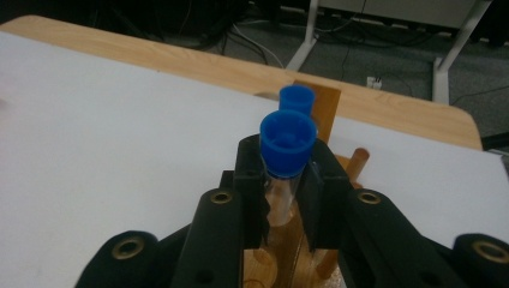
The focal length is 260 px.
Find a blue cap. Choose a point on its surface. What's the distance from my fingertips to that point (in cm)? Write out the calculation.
Where the fingertips would meet: pixel (274, 158), depth: about 11.2 cm
Blue cap: pixel (287, 127), depth: about 8.4 cm
Ahead = object depth - fingertip depth = 8.4 - 11.2 = -2.8 cm
Right of the fingertips: about 0.2 cm
Down from the fingertips: about -1.2 cm
Distance = sqrt(ahead^2 + right^2 + down^2) = sqrt((-2.8)^2 + 0.2^2 + (-1.2)^2) = 3.1 cm
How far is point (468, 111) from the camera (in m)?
1.269
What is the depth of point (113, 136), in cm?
27.5
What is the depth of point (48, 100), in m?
0.314
